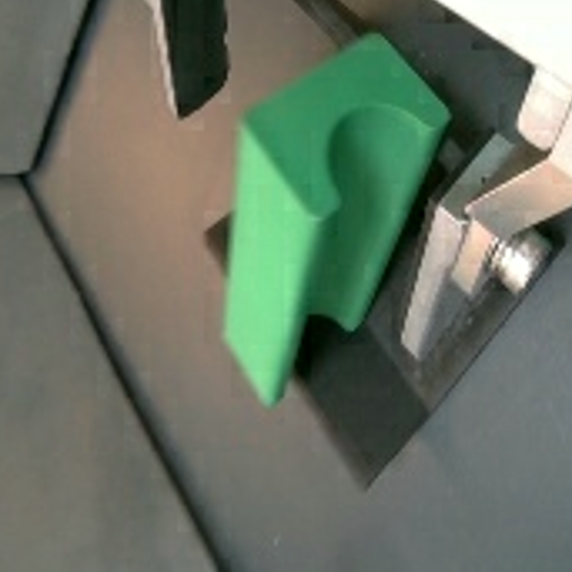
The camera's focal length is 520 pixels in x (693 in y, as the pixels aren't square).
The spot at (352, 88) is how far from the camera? Around 16.3cm.
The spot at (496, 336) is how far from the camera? Around 22.4cm.
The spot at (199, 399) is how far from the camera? Around 31.8cm.
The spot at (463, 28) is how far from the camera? Around 22.5cm.
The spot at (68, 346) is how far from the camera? Around 35.4cm.
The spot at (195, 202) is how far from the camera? Around 31.1cm.
